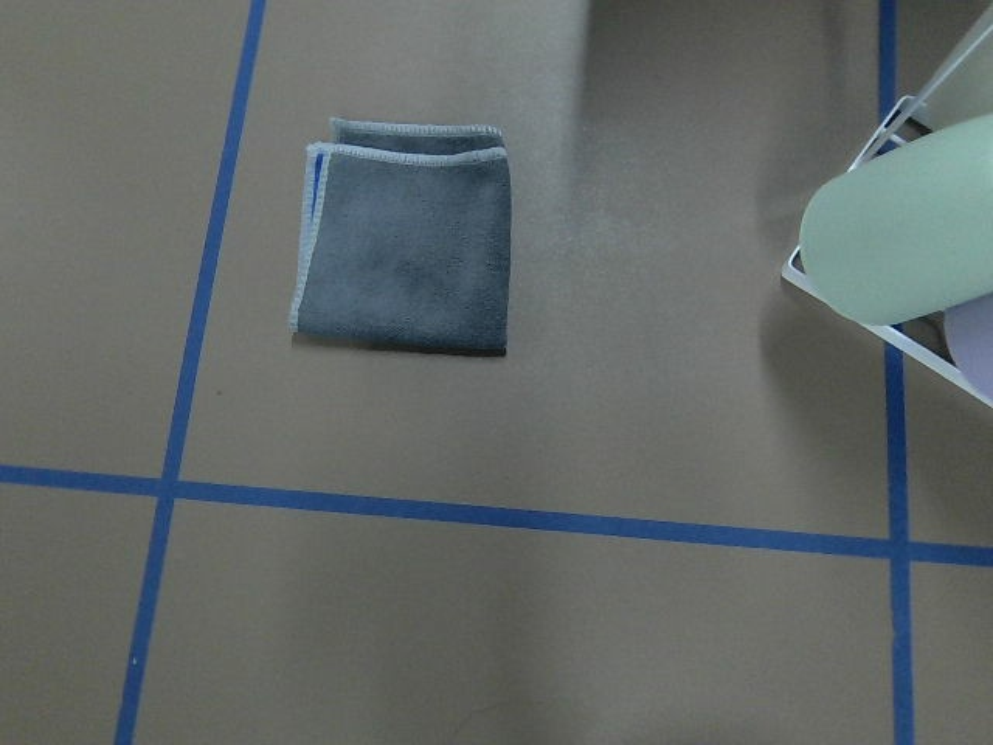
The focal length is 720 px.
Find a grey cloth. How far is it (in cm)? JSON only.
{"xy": [405, 228], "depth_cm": 42.1}
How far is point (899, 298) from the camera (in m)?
0.312
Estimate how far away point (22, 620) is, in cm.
39.6
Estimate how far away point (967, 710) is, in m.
0.359
